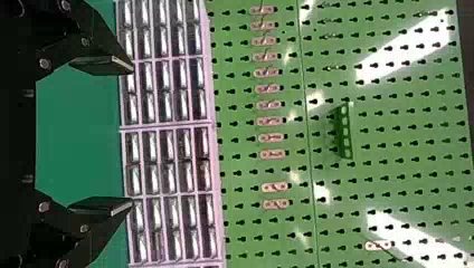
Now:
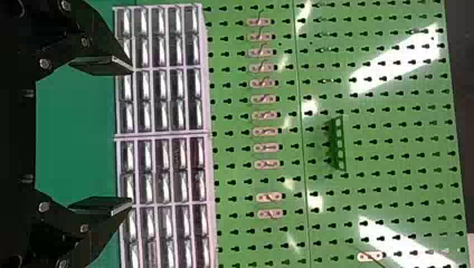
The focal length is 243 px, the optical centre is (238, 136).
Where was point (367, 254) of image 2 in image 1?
[375, 242]
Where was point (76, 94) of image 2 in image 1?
[79, 85]
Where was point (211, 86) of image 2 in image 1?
[215, 77]
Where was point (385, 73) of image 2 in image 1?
[391, 58]
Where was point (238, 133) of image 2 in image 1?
[243, 123]
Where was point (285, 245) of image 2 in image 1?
[292, 234]
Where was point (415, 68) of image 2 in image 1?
[423, 53]
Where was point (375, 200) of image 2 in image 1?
[382, 189]
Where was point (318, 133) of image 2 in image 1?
[323, 121]
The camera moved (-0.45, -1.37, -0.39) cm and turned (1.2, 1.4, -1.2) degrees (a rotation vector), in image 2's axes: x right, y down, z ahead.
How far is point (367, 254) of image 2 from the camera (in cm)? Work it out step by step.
Same point in image 1: (375, 242)
Lens distortion: small
Without the rotation = (375, 242) rotated by (-1.2, -1.4, 1.2) degrees = (366, 249)
Shift in y = 249 − 254 = -5 px, too small to triangulate
Depth ≈ 72.1 cm
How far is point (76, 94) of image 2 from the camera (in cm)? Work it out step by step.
Same point in image 1: (79, 85)
Lens distortion: small
Without the rotation = (79, 85) rotated by (-1.2, -1.4, 1.2) degrees = (72, 86)
Shift in y = 86 − 94 = -8 px, too small to triangulate
Depth ≈ 45.3 cm
